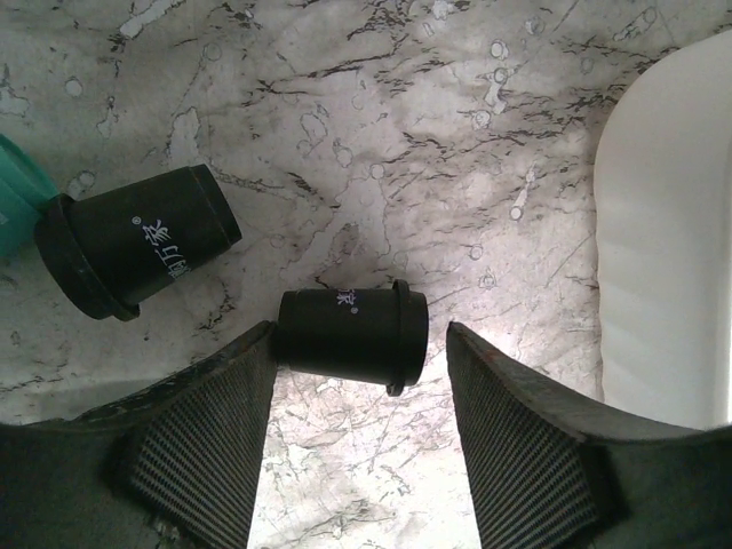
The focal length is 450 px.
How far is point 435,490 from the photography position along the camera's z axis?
184 millimetres

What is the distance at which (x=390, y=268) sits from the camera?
6.16 inches

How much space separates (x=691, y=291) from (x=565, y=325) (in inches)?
2.42

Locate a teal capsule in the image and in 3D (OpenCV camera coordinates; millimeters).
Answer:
(17, 213), at (-86, -15, 109)

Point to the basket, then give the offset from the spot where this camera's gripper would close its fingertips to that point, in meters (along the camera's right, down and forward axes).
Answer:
(663,252), offset (0.093, -0.025, -0.021)

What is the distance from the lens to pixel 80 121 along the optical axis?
0.13 m

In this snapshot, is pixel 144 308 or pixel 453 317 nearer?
pixel 144 308

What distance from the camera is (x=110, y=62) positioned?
12.4 cm

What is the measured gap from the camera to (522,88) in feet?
0.50

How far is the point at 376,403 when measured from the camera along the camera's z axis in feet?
0.55

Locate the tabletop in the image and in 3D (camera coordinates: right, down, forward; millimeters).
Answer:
[400,114], at (11, -52, 145)

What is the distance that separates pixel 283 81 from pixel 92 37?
52 millimetres

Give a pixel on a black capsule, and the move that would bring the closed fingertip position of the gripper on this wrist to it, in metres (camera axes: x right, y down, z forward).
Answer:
(349,335), offset (0.002, -0.001, -0.019)

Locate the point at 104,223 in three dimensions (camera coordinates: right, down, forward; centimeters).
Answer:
(-6.3, -1.3, 10.7)

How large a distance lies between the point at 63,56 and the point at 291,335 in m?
0.10

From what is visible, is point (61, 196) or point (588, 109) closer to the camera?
point (61, 196)

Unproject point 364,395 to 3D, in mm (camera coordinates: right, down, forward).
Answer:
(-1, 44, 166)

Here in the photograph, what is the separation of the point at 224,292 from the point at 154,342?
0.03 meters

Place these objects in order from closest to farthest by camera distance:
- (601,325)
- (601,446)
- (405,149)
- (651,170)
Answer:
(601,446) → (651,170) → (405,149) → (601,325)

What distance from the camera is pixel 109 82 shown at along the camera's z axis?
12.5cm

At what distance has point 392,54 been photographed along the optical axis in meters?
0.14
